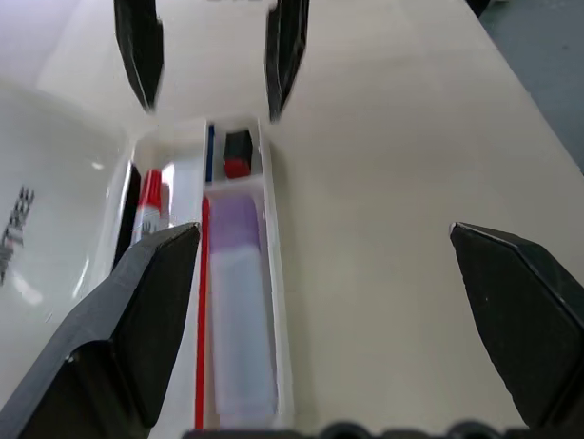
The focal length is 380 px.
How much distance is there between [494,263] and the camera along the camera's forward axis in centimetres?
8.3

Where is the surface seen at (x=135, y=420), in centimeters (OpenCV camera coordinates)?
(-2.9, 3.7, 7.0)

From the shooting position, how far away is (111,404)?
64 mm

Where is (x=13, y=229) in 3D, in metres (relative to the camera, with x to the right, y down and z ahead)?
(-0.136, 0.005, 0.183)

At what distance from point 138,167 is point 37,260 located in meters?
0.091

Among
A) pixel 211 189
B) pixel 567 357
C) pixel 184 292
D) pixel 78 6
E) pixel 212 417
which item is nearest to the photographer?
pixel 567 357

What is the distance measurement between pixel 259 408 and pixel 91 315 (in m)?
0.121

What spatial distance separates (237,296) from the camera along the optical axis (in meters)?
0.192

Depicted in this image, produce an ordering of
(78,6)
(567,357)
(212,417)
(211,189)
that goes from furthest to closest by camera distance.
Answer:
1. (78,6)
2. (211,189)
3. (212,417)
4. (567,357)

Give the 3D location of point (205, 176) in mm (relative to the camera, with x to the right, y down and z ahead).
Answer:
(-54, -27, 238)

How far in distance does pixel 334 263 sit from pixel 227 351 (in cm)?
6.9

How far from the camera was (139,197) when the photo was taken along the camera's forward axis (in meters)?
0.230

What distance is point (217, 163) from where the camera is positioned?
0.247 metres

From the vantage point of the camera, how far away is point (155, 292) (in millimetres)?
73

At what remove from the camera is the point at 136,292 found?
67 mm

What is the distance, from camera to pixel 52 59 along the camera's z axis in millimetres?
377

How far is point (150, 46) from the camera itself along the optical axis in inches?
7.25

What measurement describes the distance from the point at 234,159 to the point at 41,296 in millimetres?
124

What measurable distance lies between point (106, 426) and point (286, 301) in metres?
0.131

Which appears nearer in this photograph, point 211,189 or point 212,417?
point 212,417

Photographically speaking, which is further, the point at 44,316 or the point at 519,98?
the point at 519,98

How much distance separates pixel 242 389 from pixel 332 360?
0.042 meters
